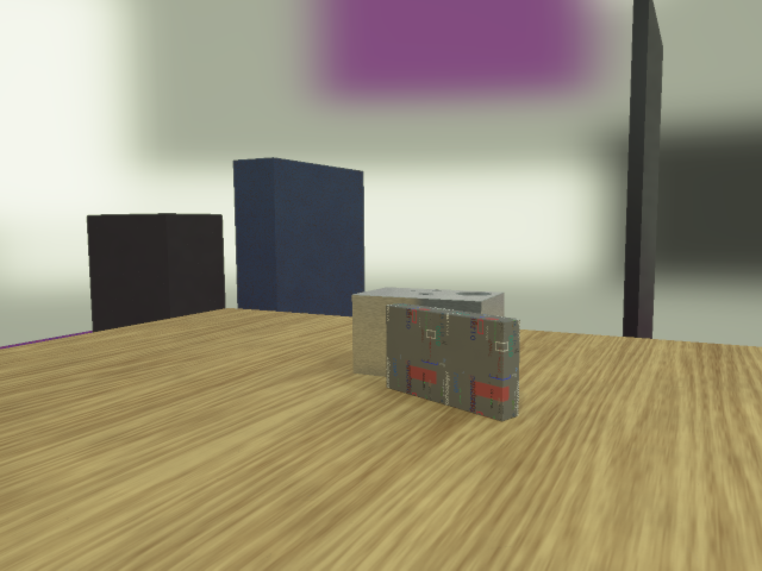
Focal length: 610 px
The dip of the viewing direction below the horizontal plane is 6°.
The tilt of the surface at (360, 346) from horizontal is 90°.
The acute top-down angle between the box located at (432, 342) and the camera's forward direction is 41°.
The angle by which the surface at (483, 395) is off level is 90°.
